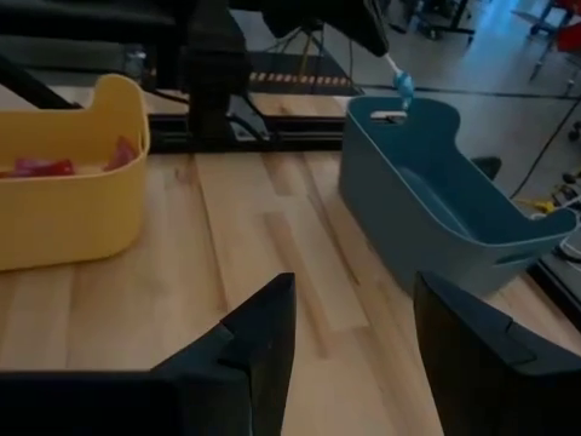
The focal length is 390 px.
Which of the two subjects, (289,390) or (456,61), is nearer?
(289,390)

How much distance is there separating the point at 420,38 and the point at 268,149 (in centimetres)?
435.4

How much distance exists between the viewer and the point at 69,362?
12.79 inches

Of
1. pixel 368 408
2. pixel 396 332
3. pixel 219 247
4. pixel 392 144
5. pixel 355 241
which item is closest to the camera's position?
pixel 368 408

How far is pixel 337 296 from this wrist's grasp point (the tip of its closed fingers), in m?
0.319

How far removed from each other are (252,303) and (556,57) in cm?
494.4

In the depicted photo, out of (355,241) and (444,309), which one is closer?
(444,309)

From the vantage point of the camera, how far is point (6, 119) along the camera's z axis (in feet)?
1.400

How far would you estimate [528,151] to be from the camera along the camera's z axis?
8.897ft

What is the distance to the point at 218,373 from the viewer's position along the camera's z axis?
5.7 centimetres

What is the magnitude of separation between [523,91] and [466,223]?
3.849 metres

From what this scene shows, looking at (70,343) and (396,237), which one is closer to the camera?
(70,343)

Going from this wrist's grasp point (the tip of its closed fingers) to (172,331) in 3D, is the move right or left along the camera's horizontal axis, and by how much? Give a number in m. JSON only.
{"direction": "left", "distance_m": 0.122}

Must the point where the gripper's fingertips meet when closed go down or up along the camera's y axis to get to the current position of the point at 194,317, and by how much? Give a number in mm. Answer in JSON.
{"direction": "down", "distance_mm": 74}

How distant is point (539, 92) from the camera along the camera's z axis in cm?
366.2

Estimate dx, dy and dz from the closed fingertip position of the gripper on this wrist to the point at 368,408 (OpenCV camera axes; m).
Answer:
(0.052, 0.146, 0.227)

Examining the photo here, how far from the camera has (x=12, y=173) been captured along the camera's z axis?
0.445m

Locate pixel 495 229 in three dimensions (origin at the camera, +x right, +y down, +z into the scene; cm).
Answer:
(26.5, 1.5, 49.5)

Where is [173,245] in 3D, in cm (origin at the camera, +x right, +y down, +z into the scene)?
(-12.6, 3.0, 43.2)

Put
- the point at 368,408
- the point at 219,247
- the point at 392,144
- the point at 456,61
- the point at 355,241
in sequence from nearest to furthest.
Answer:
the point at 368,408, the point at 219,247, the point at 355,241, the point at 392,144, the point at 456,61

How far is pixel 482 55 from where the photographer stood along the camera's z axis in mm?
4198

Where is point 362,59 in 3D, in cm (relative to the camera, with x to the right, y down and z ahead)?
(62.3, -135.9, 336.4)

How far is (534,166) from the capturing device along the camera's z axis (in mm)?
2495

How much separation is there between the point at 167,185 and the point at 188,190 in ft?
0.087

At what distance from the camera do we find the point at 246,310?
0.081 metres

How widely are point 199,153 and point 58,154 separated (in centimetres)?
17.1

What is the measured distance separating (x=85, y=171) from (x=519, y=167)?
2.715 m
